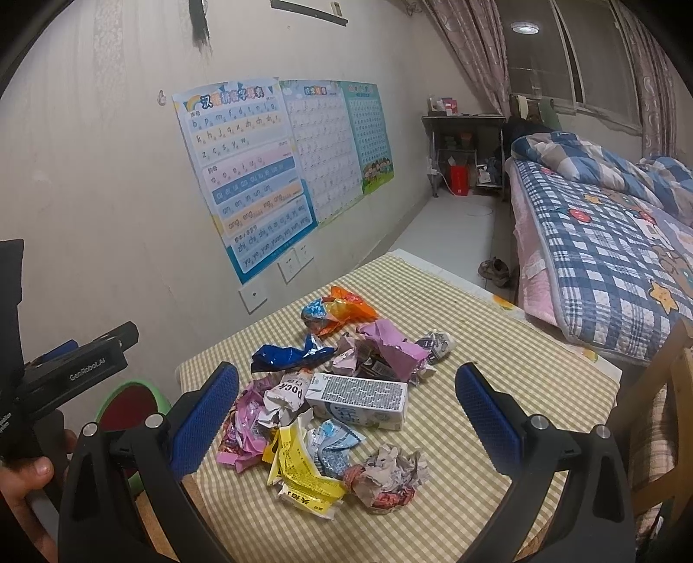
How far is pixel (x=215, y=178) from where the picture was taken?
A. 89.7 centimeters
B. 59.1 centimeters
B

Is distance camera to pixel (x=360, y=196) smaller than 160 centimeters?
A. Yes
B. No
A

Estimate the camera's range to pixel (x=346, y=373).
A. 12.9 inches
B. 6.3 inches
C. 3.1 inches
A

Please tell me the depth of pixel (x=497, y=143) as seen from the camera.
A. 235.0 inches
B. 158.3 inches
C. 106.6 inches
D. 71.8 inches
D

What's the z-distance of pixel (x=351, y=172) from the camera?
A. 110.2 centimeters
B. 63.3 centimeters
A

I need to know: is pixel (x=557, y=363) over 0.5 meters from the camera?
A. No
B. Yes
A

